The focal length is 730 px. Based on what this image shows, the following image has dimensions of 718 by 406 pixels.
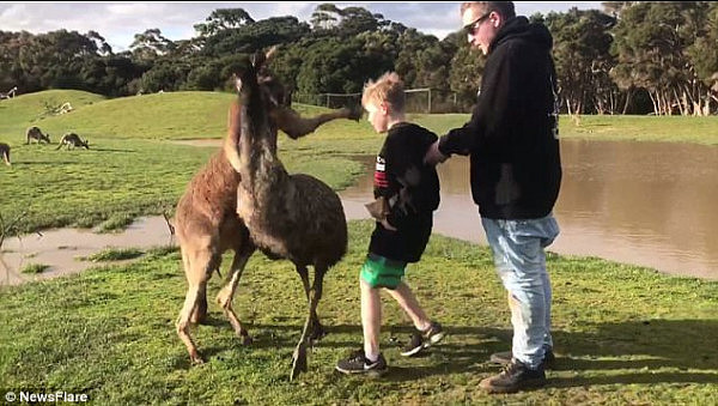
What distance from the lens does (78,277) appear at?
702 centimetres

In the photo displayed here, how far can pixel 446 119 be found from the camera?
3641 centimetres

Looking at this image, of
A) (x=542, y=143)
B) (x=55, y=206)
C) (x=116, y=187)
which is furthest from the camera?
(x=116, y=187)

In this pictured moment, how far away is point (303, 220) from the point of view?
4180mm

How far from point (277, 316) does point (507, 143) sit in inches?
97.9

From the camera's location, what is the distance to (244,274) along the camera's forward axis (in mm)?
6926

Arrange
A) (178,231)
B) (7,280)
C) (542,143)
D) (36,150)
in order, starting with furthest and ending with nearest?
(36,150) > (7,280) > (178,231) > (542,143)

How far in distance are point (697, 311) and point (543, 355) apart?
6.94 feet

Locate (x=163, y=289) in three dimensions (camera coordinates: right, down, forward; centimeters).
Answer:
(-171, 76, 644)

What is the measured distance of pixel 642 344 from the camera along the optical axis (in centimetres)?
486

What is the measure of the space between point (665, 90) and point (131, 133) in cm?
3488

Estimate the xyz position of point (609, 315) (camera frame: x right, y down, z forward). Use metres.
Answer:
(1.89, 0.85, 5.55)

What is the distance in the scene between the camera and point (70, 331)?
5.17m

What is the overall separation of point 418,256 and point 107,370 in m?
2.00

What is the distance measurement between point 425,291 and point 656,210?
22.5 feet

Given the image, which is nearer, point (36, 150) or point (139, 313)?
point (139, 313)

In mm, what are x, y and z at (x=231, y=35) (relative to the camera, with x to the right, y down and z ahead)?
(-11005, -14467, 63438)

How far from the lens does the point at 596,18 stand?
6281 centimetres

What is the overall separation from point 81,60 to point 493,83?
212ft

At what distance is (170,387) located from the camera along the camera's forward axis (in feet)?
13.9

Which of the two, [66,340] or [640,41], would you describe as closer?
[66,340]

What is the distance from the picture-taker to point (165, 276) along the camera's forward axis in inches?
275

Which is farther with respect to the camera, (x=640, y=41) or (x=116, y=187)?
(x=640, y=41)
